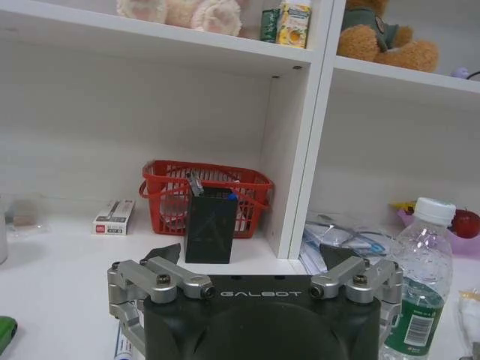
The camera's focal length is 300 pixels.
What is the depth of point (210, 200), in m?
0.442
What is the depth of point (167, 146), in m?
0.675
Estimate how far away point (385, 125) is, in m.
0.737
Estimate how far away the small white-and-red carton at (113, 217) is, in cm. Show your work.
Actual span ≈ 6.1 cm
Edge pixels: (95, 217), (130, 217)
Apparent span = 130 − 95 = 35 px
Distance from the camera = focal length × actual span ÷ apparent span = 300 × 6.1 ÷ 35 = 52.3 cm
